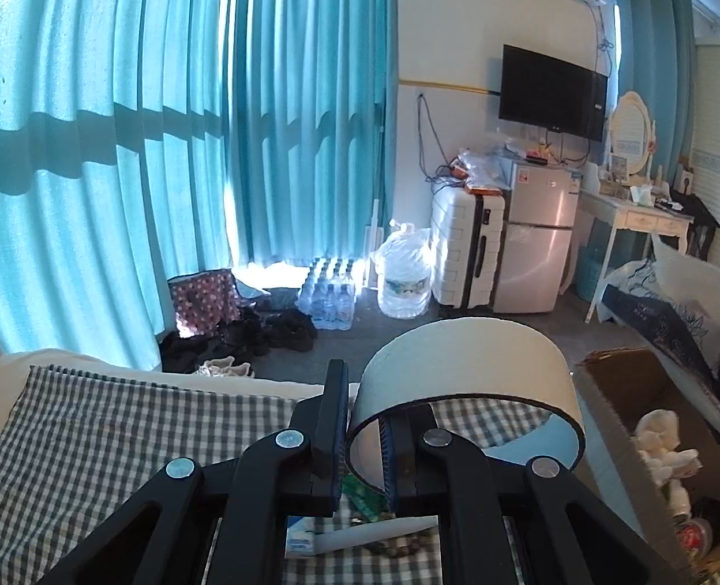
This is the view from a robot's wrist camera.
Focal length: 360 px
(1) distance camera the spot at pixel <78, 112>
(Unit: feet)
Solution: ~2.1 ft.
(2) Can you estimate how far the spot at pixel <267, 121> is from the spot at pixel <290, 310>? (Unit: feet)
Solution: ~3.5 ft.
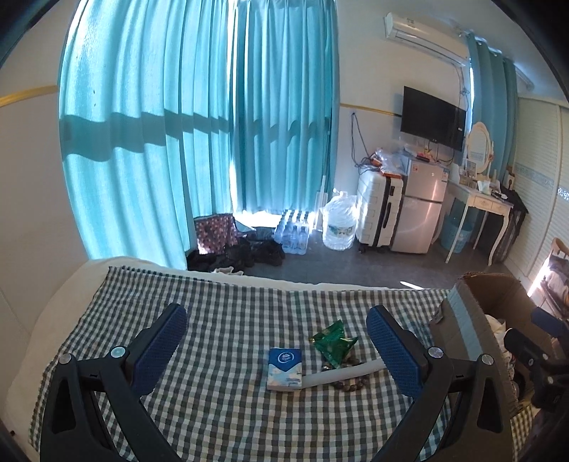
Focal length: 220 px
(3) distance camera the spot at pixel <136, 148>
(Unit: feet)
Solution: ~2.4 ft.
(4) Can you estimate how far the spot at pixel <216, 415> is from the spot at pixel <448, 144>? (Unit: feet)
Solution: ~7.7 ft.
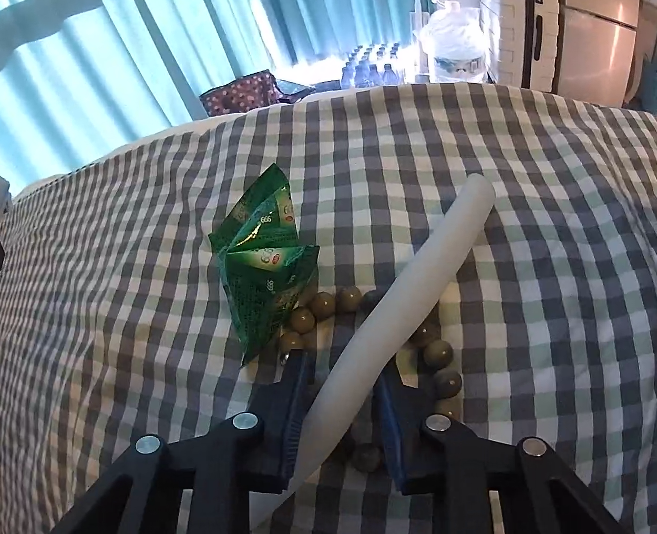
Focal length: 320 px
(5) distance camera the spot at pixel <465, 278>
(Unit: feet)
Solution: ~0.4 ft.
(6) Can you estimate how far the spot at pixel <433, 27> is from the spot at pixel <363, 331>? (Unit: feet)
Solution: ~4.7 ft.
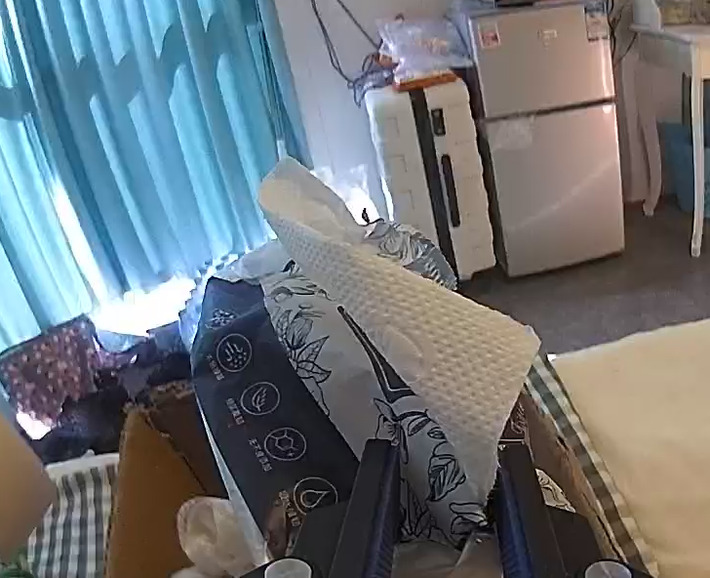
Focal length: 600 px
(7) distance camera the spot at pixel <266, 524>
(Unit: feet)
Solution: ~0.4 ft.
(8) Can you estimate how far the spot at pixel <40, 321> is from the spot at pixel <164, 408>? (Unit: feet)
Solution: ~5.8 ft.
